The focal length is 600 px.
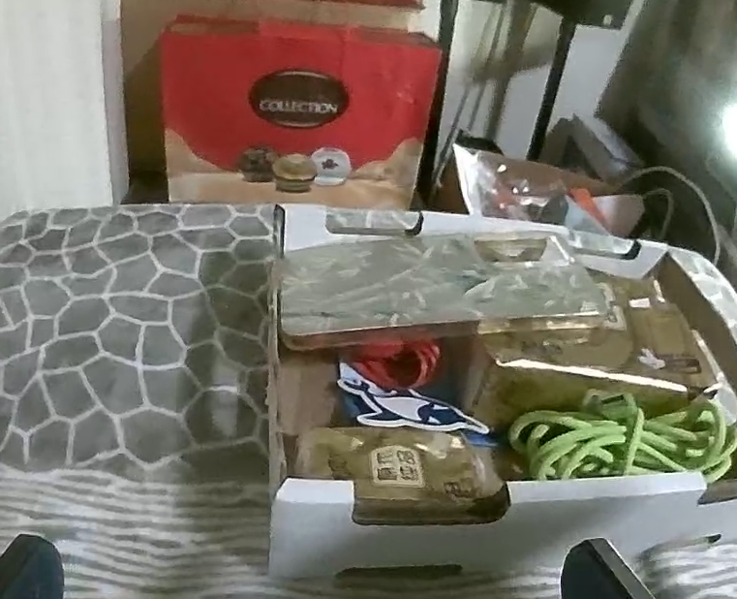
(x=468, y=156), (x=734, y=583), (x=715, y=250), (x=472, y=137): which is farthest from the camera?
(x=472, y=137)

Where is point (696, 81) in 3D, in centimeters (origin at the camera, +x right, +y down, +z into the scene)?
(61.0, -41.6, 94.0)

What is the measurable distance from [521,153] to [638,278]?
978 millimetres

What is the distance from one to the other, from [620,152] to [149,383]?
967mm

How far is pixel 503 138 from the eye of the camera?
4.034 ft

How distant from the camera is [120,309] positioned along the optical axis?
32.6 cm

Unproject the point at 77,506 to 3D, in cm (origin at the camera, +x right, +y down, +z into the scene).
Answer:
(-12.5, 8.7, 22.5)

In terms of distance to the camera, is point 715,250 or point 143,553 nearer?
point 143,553

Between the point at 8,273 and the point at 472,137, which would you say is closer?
the point at 8,273

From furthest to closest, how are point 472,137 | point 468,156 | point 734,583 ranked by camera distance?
point 472,137, point 468,156, point 734,583

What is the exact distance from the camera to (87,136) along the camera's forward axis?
54.3 centimetres

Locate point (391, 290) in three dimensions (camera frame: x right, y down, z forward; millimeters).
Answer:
(11, -5, 289)

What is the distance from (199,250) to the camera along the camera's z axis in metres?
0.38

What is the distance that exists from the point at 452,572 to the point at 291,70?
58.4 cm

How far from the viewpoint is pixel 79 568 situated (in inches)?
7.98

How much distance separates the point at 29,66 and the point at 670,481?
0.54 metres

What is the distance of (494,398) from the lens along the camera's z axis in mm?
271

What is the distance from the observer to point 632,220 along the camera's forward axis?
2.844 ft

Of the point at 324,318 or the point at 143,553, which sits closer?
the point at 143,553

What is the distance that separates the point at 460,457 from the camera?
251mm

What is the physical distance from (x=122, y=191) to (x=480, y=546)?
707mm

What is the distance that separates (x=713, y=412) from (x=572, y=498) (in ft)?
0.36

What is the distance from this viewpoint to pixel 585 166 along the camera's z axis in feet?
3.56
